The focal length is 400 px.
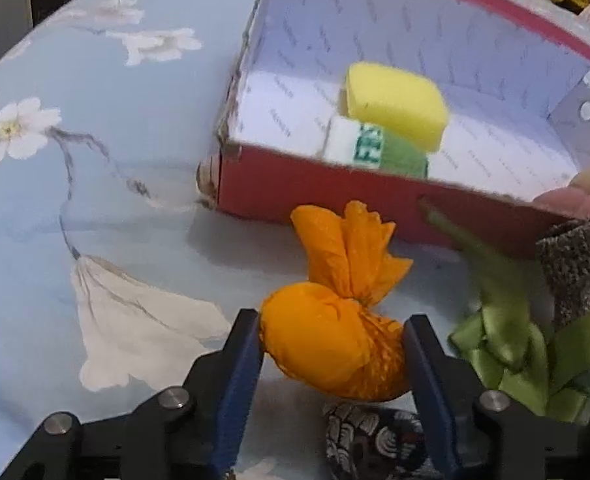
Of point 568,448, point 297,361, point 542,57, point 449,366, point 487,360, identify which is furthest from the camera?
point 542,57

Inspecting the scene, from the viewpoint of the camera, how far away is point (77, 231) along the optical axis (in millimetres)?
160

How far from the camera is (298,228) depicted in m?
0.14

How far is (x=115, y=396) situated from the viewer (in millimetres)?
127

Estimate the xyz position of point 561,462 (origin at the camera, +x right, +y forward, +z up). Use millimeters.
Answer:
(53, 59, -47)

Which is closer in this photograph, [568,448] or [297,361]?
[568,448]

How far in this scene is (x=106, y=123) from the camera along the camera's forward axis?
19.8 cm

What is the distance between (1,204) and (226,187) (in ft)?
0.38

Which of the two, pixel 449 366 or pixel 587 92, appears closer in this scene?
pixel 449 366

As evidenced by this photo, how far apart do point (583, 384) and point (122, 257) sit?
0.22 metres

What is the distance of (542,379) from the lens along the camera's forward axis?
0.499 ft

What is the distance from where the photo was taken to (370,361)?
109 mm

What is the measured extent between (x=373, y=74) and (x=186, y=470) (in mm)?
229

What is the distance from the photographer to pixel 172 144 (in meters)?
0.20

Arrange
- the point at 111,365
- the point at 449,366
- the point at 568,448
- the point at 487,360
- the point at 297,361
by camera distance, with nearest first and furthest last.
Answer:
the point at 568,448 < the point at 449,366 < the point at 297,361 < the point at 111,365 < the point at 487,360

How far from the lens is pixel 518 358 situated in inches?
6.21

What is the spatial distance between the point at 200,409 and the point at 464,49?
0.30 metres

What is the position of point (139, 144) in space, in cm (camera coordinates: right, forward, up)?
(-8.2, 19.4, 4.8)

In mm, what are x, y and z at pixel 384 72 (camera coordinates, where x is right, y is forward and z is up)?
(55, 233, 106)

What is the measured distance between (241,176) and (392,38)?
0.19 m

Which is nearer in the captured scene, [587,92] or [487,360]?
[487,360]

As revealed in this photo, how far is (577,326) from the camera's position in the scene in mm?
137

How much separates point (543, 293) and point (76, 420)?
225 mm
